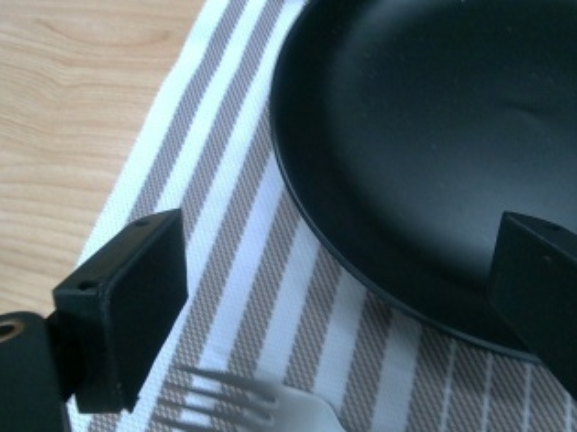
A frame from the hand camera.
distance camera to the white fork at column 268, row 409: 14.3 cm
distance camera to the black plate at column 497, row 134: 17.1 cm
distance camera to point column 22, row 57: 24.8 cm
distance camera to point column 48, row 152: 21.3 cm
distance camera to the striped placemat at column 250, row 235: 17.5 cm
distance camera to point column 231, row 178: 18.8 cm
